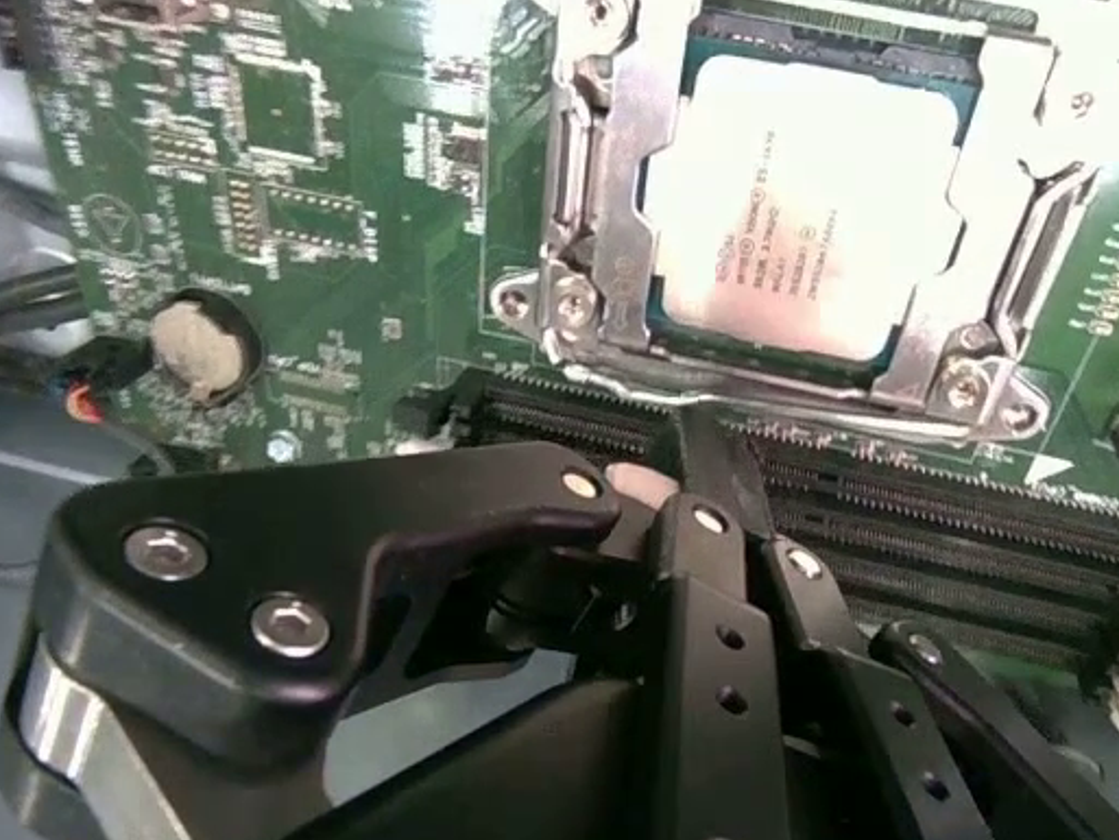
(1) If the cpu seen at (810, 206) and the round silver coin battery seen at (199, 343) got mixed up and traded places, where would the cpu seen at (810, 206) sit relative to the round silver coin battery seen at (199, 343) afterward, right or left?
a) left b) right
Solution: a) left
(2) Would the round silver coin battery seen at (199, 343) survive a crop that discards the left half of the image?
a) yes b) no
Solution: b) no
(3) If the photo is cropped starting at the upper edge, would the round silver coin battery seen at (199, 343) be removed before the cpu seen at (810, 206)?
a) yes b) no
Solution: b) no
